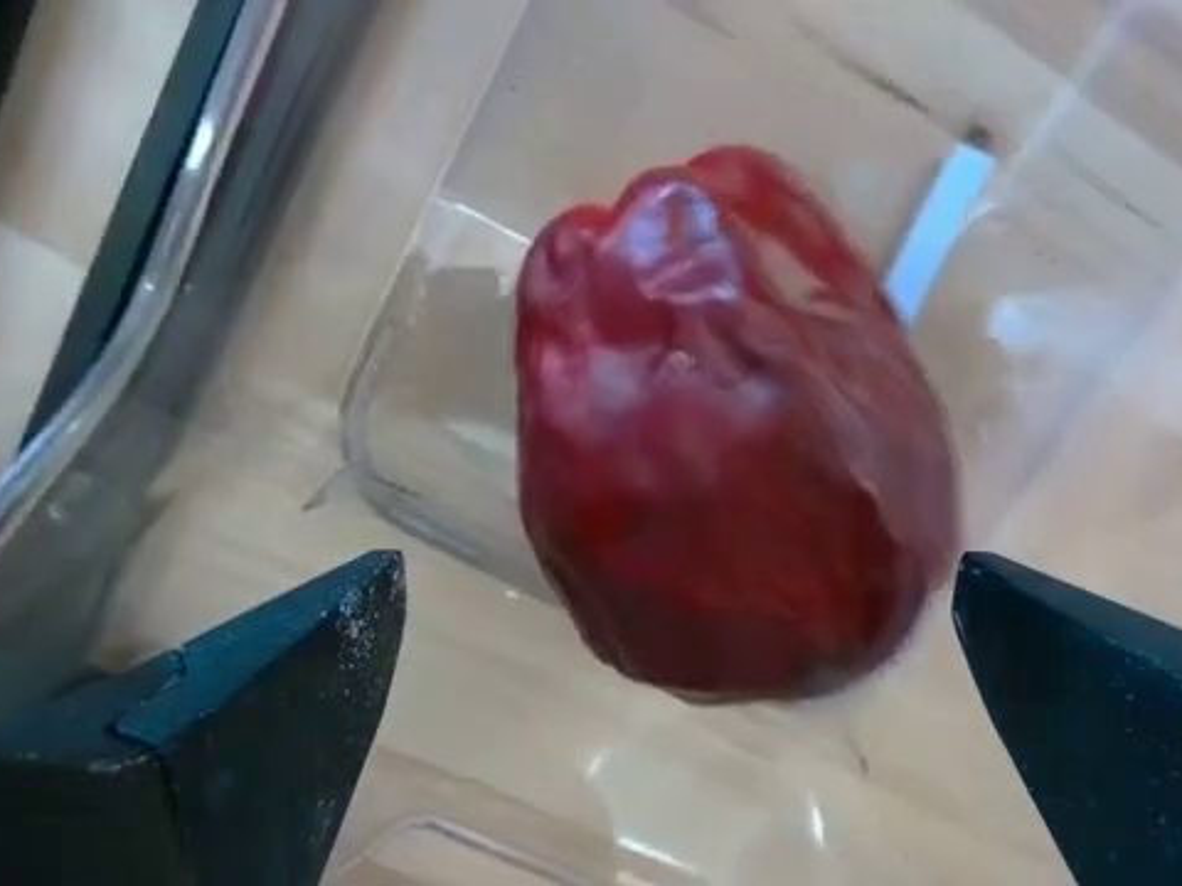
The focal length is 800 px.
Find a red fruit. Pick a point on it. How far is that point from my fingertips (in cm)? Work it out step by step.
Where the fingertips would meet: pixel (692, 588), depth ≈ 11.0 cm
Red fruit: pixel (742, 483), depth ≈ 11.1 cm
Forward = object depth - fingertip depth = 11.1 - 11.0 = 0.1 cm
Right of the fingertips ≈ 0.7 cm
Down from the fingertips ≈ -1.4 cm
Straight-line distance = √(forward² + right² + down²) = √(0.1² + 0.7² + (-1.4)²) = 1.6 cm
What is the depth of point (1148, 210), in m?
0.171
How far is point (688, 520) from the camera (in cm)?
11.4
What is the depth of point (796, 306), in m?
0.116
